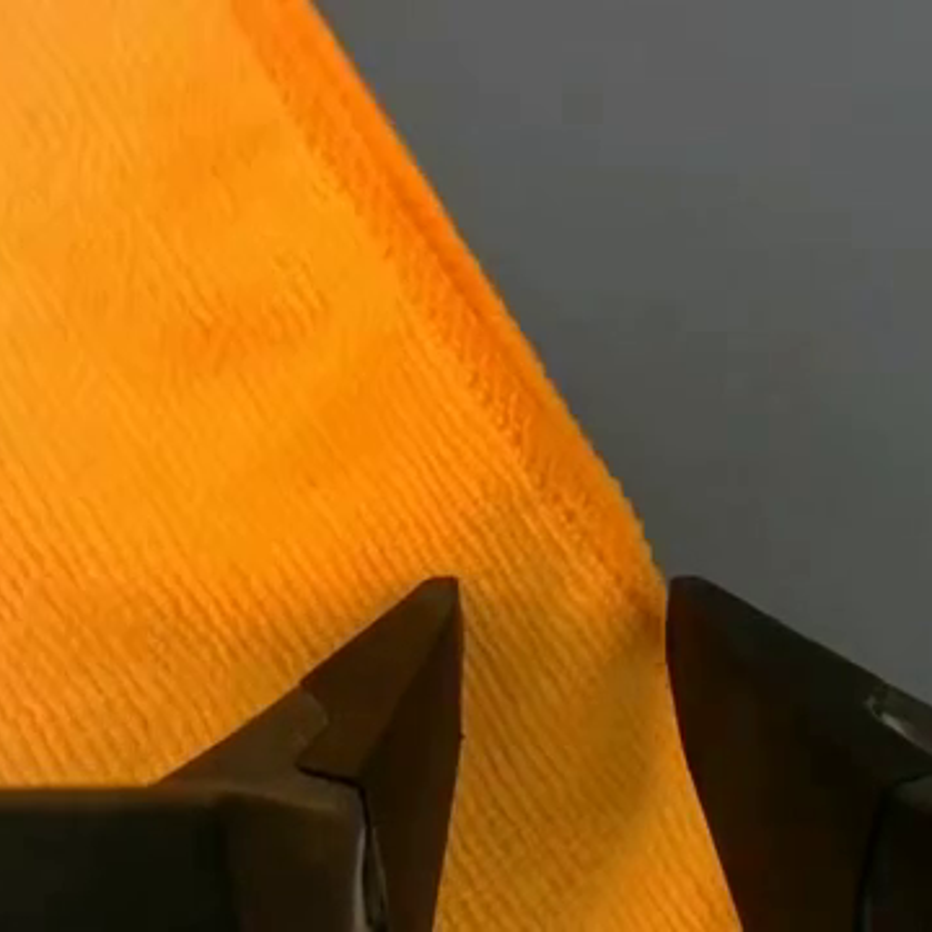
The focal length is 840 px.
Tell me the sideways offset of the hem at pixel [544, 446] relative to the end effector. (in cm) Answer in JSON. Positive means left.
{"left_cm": 0.2}

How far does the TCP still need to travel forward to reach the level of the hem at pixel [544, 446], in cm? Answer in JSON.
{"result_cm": 1.8}

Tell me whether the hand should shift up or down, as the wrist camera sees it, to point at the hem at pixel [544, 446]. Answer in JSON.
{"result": "up"}

